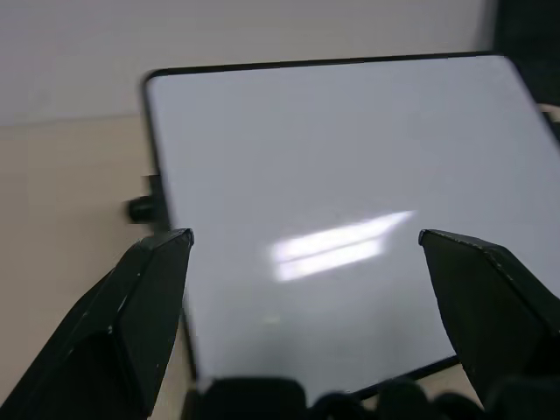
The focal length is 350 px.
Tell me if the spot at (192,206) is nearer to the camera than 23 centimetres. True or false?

True.

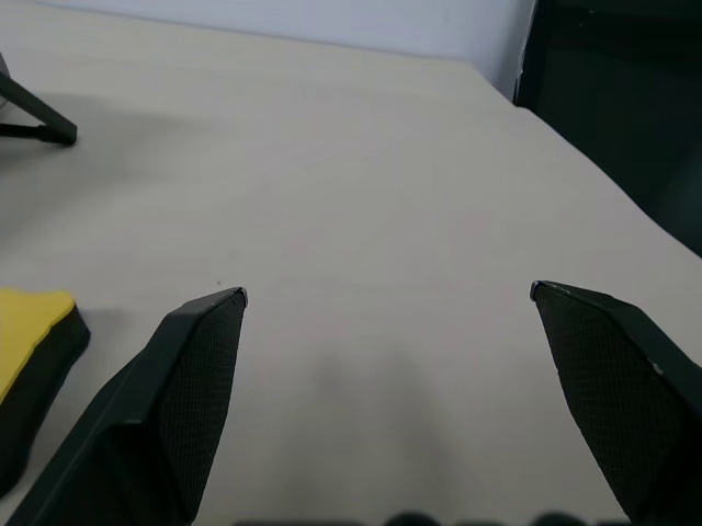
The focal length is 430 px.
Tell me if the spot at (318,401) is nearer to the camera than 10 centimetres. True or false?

False.

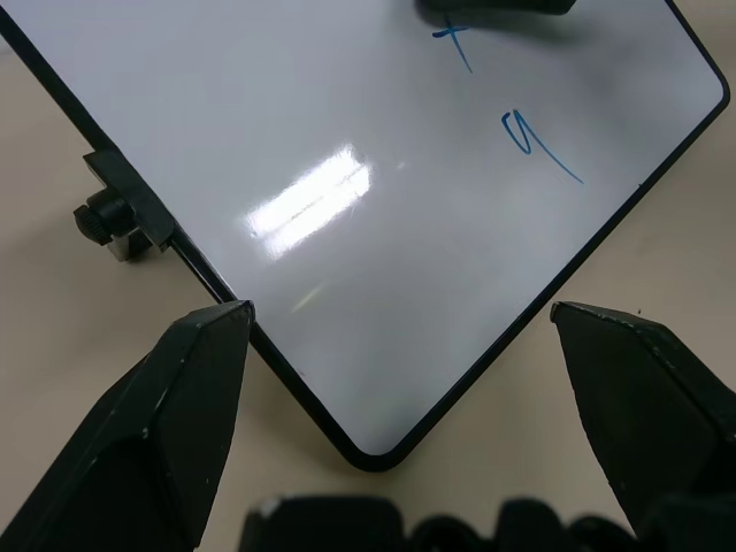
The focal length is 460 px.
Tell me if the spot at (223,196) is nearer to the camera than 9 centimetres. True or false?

False.

